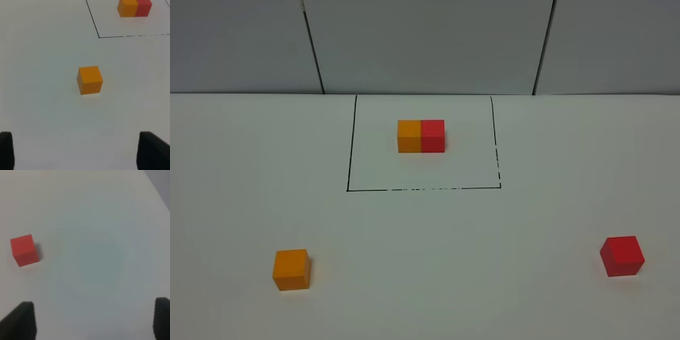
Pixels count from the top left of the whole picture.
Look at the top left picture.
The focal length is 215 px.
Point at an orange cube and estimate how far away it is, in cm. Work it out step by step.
Location: (90, 79)
Opposite edges: (88, 66), (91, 93)
Size in the image = √((91 - 88)² + (93 - 66)²) = 27 px
Actual size ≈ 5.2 cm
Depth = focal length · actual size / size in the image = 215 · 5.2 / 27 = 41.4 cm
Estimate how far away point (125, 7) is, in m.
0.564
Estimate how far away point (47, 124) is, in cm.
37.3
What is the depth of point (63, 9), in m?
0.588
